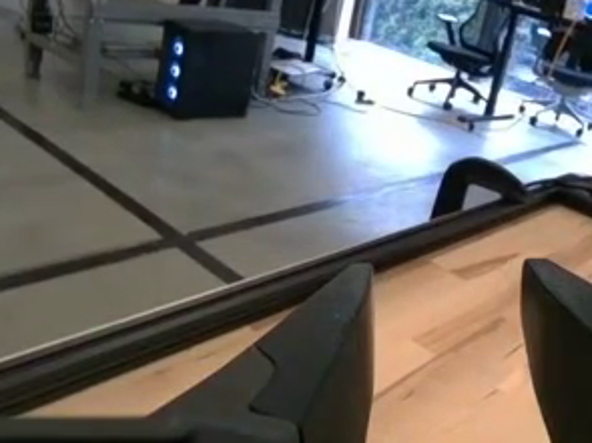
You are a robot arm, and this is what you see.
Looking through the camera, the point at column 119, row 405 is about 353 mm away.
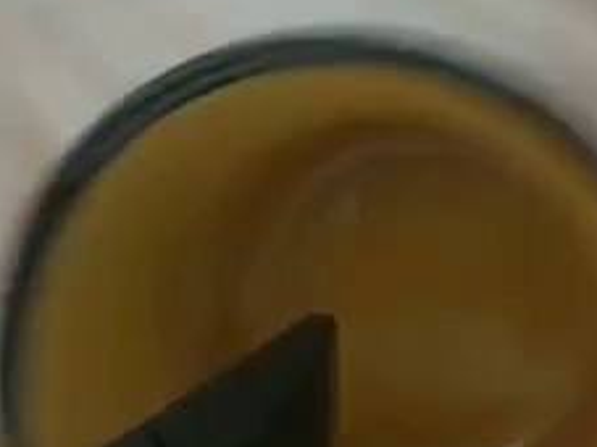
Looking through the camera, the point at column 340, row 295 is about 221 mm away.
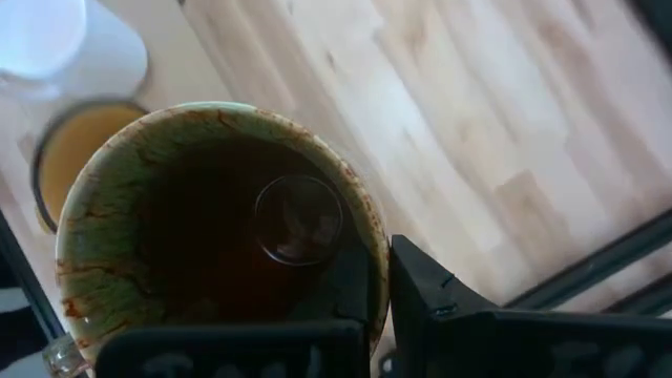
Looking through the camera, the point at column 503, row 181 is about 362 mm away.
